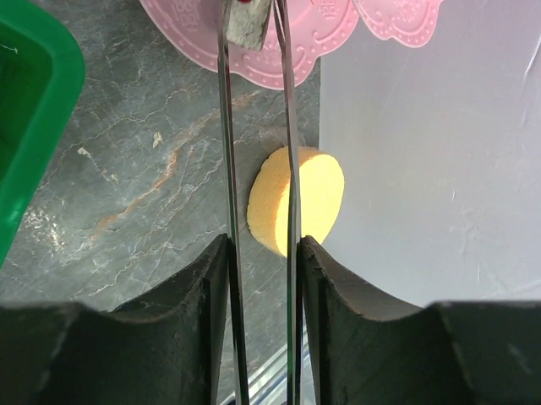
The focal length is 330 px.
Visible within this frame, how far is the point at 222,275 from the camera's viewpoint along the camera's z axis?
121 mm

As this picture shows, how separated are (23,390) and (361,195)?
1.347ft

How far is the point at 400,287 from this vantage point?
0.429 metres

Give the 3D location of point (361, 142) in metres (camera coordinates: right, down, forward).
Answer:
(0.107, -0.072, 0.385)

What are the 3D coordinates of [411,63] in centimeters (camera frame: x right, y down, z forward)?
(13.6, -13.4, 31.4)

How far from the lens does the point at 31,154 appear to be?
127 millimetres

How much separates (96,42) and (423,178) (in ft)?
1.038

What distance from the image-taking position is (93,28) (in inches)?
7.14

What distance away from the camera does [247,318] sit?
37.1cm

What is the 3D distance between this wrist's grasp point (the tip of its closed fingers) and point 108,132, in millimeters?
128

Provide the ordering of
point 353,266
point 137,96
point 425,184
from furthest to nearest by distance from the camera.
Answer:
point 353,266 → point 425,184 → point 137,96

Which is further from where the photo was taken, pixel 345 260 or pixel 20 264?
pixel 345 260

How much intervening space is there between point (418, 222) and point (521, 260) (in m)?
0.099

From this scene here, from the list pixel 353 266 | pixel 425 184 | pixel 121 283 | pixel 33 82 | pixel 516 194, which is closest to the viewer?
pixel 33 82

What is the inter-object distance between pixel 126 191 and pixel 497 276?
35.7 cm

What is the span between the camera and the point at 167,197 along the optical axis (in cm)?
24.9

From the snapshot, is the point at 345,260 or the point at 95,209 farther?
the point at 345,260

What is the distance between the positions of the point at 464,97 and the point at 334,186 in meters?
0.141

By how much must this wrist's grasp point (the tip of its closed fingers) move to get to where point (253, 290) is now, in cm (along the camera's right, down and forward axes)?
(-1.5, 7.8, 21.3)

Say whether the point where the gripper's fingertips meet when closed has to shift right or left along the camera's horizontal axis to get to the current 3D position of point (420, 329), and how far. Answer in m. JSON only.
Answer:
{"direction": "right", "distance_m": 0.021}

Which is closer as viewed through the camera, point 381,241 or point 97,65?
point 97,65

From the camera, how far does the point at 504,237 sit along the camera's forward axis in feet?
1.034

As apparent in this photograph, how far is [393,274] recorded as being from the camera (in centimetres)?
42.9

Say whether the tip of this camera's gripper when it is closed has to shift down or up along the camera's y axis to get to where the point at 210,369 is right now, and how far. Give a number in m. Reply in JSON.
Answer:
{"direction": "down", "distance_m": 0.030}

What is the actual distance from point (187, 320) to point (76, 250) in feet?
0.585

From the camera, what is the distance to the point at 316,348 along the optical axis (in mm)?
103

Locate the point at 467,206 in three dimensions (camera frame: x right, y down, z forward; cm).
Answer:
(19.9, 0.3, 32.9)
